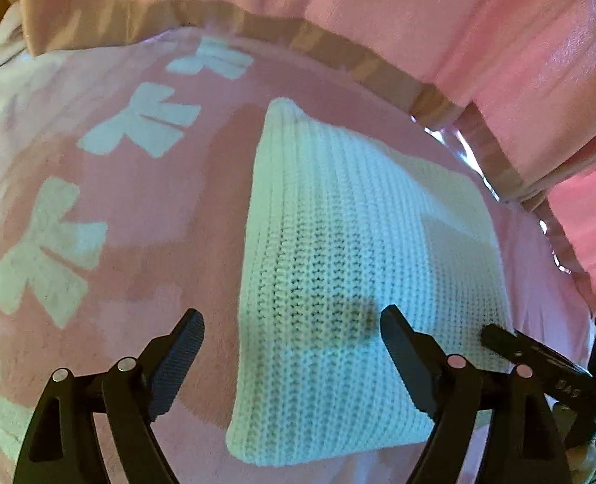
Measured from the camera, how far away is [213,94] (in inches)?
9.46

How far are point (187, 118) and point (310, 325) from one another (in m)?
0.217

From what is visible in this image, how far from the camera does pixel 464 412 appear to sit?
4.9 cm

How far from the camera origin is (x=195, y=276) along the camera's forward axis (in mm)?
165

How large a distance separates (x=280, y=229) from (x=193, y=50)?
286mm

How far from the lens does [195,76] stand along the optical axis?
0.240 metres

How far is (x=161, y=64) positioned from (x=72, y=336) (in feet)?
0.955

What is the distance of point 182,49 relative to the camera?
0.244m

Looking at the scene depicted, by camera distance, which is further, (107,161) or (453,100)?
(453,100)

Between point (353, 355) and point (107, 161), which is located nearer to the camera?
point (353, 355)

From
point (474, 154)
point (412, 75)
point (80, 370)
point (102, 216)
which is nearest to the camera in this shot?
point (80, 370)

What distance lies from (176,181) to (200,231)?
4.9 centimetres

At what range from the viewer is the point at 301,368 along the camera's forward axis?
0.110 meters

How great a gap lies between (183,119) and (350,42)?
246 millimetres

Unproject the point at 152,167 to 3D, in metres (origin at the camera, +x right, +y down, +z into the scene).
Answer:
(-0.117, -0.060, 0.186)

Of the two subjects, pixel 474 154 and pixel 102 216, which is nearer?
pixel 102 216

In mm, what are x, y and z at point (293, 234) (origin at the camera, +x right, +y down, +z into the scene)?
(-2, -4, 134)

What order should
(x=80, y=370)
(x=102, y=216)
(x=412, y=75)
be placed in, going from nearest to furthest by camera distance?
(x=80, y=370) → (x=102, y=216) → (x=412, y=75)

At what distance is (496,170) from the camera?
39.7 cm

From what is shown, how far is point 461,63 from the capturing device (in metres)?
0.275

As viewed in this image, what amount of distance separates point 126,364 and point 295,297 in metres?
0.077

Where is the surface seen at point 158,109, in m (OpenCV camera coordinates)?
(-0.135, -0.130, 0.209)

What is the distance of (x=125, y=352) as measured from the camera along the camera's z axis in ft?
0.410
